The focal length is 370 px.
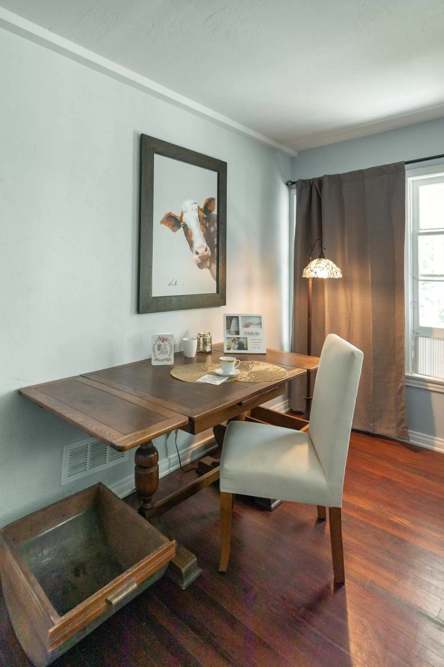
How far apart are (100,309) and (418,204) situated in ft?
7.86

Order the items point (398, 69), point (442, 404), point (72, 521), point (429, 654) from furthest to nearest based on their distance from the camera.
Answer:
1. point (442, 404)
2. point (398, 69)
3. point (72, 521)
4. point (429, 654)

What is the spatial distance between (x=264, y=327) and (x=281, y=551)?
127cm

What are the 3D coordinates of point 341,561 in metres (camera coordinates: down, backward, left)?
(0.93, -1.52, -0.49)

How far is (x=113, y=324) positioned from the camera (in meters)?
2.08

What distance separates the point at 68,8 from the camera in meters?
1.53

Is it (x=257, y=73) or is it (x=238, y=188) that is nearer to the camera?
(x=257, y=73)

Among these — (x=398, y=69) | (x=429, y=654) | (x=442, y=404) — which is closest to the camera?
(x=429, y=654)

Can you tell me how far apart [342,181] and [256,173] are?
2.22 feet

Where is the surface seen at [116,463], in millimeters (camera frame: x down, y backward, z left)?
(724, -2094, 588)

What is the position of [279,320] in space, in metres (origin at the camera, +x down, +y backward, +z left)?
(-0.12, -3.36, -0.52)

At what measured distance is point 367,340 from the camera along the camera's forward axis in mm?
2898

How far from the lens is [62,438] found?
1873 millimetres

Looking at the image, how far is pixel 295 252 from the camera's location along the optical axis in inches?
125

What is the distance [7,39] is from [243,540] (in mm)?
2474

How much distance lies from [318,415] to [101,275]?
4.33ft

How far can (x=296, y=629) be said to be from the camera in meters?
1.34

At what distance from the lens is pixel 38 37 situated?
1.64 meters

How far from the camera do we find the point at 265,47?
5.91ft

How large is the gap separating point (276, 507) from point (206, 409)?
3.21ft

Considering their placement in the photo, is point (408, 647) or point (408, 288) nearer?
point (408, 647)

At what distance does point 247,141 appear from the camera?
9.42ft

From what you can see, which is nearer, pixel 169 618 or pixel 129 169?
pixel 169 618
